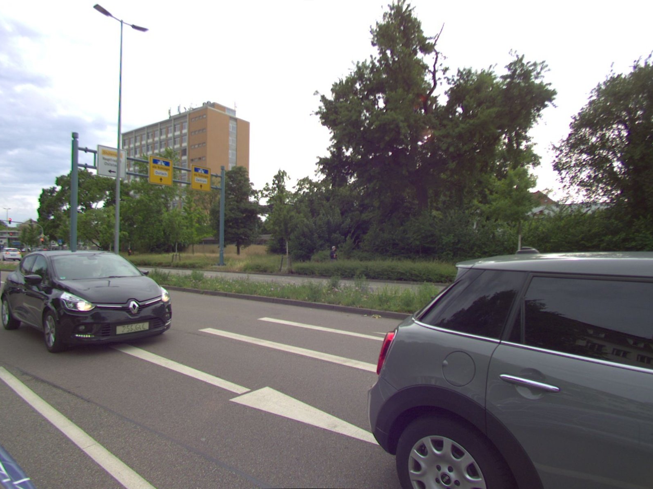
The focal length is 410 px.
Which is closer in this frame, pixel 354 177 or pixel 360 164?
pixel 354 177

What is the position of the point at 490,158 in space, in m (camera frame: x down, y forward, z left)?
(-5.22, 25.71, -10.17)

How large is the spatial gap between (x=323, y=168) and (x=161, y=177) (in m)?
11.8

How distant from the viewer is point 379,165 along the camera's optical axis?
2874cm

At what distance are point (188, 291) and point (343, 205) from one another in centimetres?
3190

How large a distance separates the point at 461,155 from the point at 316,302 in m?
20.0

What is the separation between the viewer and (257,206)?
4916cm

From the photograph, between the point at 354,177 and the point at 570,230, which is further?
the point at 354,177

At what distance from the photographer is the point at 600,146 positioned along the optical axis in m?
23.0

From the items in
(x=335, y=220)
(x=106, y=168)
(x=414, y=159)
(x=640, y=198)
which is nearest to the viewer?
(x=640, y=198)

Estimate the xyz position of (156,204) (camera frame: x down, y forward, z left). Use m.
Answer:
(-5.61, 58.11, 24.76)

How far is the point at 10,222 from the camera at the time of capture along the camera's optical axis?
2312 inches

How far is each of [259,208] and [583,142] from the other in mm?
34122

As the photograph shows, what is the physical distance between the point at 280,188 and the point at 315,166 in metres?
19.8

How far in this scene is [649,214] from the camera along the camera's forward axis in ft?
71.9

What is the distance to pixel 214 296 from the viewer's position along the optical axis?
39.5 ft

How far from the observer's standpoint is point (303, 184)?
44506mm

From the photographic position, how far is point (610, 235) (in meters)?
20.5

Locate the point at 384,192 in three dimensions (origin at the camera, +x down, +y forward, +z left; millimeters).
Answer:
(-3535, 28426, -4010)

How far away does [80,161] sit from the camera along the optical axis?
2292cm

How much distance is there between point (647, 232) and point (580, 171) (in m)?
4.18

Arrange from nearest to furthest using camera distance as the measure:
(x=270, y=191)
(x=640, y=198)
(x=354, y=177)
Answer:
1. (x=640, y=198)
2. (x=354, y=177)
3. (x=270, y=191)

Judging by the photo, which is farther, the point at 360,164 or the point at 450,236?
the point at 360,164
